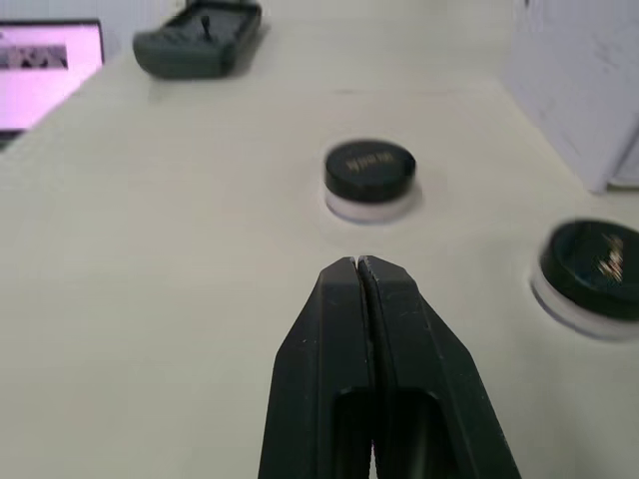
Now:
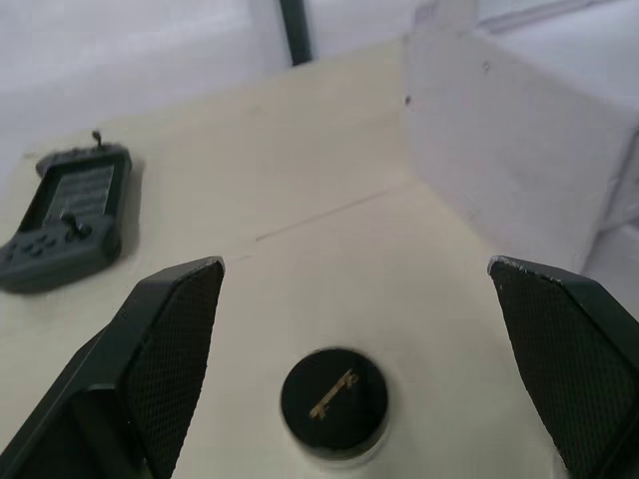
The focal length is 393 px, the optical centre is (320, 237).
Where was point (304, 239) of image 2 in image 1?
[384, 100]
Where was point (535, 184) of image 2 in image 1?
[610, 59]
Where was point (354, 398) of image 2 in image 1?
[385, 168]
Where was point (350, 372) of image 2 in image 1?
[388, 153]
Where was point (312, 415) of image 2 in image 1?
[349, 166]
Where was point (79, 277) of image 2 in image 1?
[195, 76]
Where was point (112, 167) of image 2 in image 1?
[244, 15]
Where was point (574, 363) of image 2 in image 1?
on the gripper
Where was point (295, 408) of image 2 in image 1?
[336, 159]
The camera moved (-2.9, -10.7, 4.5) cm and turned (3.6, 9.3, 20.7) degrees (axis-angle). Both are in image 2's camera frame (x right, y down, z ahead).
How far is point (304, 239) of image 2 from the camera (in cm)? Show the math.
Same point in image 1: (384, 100)
Lens distortion: small
Without the rotation = (384, 100) rotated by (-3.6, -9.3, -20.7) degrees = (274, 125)
Shift in y = 125 - 239 = -114 px
Pixels from centre = 125 - 237 = -112 px
Depth = (focal length · move down - pixels from centre · move ahead) / shift = (393 · (-10.7) - (-112) · 4.5) / (-114) = (-4205.1 - (-504)) / (-114) = -3701.1 / (-114) = 32.5 cm
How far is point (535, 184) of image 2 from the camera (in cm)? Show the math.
Same point in image 1: (610, 59)
Lens distortion: too large to triangulate
Estimated depth ≈ 20.8 cm
